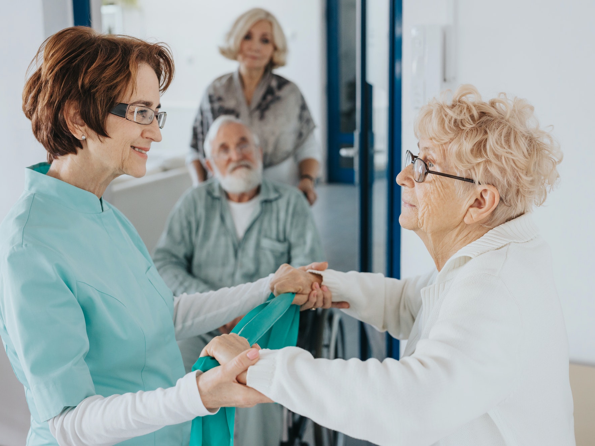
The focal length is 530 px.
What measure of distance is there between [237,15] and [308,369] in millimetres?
2784

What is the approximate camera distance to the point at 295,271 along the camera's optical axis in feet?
4.97

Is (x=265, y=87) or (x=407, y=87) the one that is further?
(x=265, y=87)

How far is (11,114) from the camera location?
6.66ft

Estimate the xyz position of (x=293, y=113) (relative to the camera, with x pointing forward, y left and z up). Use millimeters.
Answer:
(2897, 23, 600)

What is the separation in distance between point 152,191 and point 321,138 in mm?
1424

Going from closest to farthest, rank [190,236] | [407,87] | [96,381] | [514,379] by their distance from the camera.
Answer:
[514,379]
[96,381]
[407,87]
[190,236]

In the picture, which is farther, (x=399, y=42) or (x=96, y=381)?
(x=399, y=42)

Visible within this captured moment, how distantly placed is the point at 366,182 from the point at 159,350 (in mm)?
1529

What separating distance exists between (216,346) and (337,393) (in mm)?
262

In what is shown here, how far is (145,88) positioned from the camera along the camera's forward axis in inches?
46.8

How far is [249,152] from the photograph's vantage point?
2633mm

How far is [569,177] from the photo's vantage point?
1811 millimetres

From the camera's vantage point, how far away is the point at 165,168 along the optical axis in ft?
12.4

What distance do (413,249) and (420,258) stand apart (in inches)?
1.8

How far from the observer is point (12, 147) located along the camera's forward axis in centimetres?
205

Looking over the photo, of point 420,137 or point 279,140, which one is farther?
point 279,140

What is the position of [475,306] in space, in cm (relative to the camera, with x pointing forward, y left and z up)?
(95, -32, -15)

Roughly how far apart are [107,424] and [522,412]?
2.54ft

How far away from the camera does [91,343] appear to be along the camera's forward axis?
43.7 inches

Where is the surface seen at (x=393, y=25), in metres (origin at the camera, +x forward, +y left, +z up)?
(2.12, -0.39, 0.79)

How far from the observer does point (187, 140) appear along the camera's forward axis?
410cm

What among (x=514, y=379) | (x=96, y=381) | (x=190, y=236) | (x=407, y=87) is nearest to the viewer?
(x=514, y=379)
